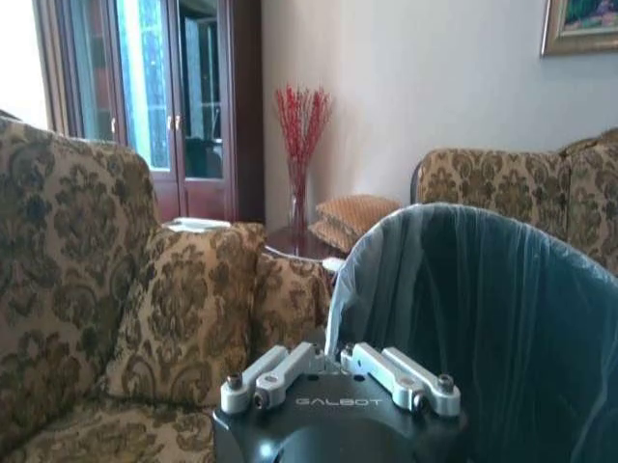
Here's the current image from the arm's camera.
Now find how far the surface at 170,171 is from the surface at 327,34.
Answer:
1.32 meters
quick q: the surface at 485,146 farther from cam than the surface at 111,130?
Answer:
no
How far does the surface at 5,47 lie from the point of view of this shot?
Answer:
2.13 meters
Work out which of the surface at 491,252 and the surface at 10,50 is closer to the camera.
Answer:
the surface at 491,252
Would the surface at 170,171 be more than 1 meter from the camera in this shot?
Answer:
yes
Give me the range from the camera to the surface at 327,34.
Answer:
2.17 meters
If I drew a straight line from the surface at 485,146 to the surface at 5,47, how long would it be?
Answer:
3.22 meters
